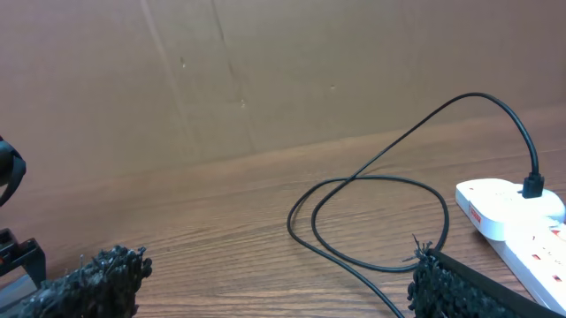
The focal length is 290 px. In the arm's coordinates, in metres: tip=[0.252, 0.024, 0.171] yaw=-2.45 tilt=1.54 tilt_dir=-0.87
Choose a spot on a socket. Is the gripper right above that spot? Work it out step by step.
Socket: pixel (513, 208)
Spot straight below the gripper: below the picture
Error right in the picture: about 0.189 m
Error up in the picture: about 0.146 m
Picture right, in the arm's axes = (cos(yaw), sin(yaw)) = (cos(-2.45), sin(-2.45)) = (-0.770, -0.638)
Picture up, in the arm's axes = (-sin(yaw), cos(yaw)) = (0.638, -0.770)
Move = error right * picture right + error up * picture up = 0.189 * (-0.770, -0.638) + 0.146 * (0.638, -0.770) = (-0.052, -0.233) m
Target = tip + move = (0.252, 0.024) + (-0.052, -0.233) = (0.200, -0.209) m
Distance to move = sqrt((-0.052)^2 + (-0.233)^2) = 0.239 m
Lined up (within 0.02 m)? 0.239 >= 0.02, so no
